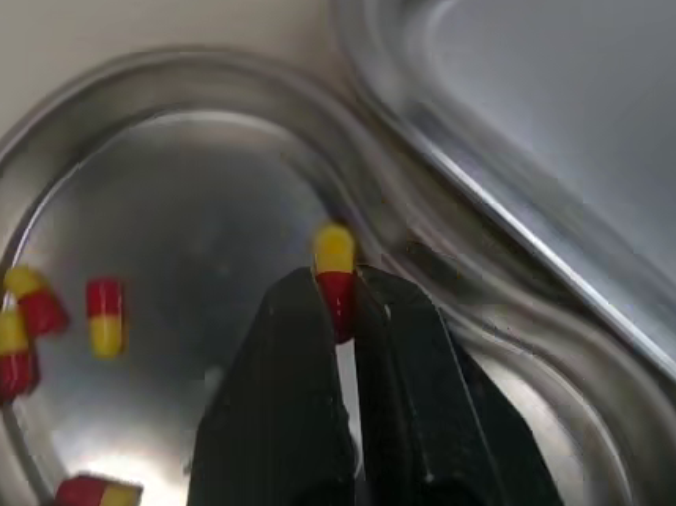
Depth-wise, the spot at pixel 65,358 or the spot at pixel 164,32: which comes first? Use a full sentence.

Of the spot at pixel 164,32 and the spot at pixel 65,358, the one nearer the lens is the spot at pixel 65,358.

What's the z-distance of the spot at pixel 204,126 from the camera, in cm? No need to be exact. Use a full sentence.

The photo places the spot at pixel 204,126 at a depth of 16 cm.

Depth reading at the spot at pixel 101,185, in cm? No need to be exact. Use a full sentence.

In camera coordinates, the spot at pixel 101,185 has a depth of 15 cm.

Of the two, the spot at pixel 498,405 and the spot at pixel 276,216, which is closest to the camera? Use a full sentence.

Of the spot at pixel 498,405 and the spot at pixel 276,216, the camera is closer to the spot at pixel 498,405.

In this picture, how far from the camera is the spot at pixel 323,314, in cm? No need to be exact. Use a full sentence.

The spot at pixel 323,314 appears at a camera distance of 8 cm.

